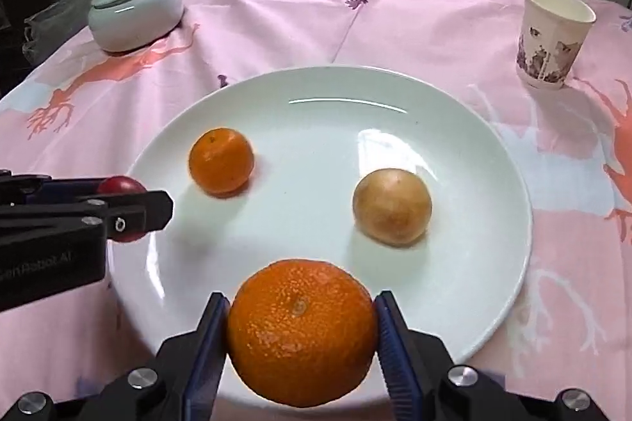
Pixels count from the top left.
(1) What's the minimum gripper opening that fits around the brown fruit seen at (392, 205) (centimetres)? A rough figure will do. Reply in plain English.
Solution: The physical width of the brown fruit seen at (392, 205) comes out to 4 cm.
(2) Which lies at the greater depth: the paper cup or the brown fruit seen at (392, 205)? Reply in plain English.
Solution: In terms of distance to the camera, between the paper cup and the brown fruit seen at (392, 205) the larger belongs to the paper cup.
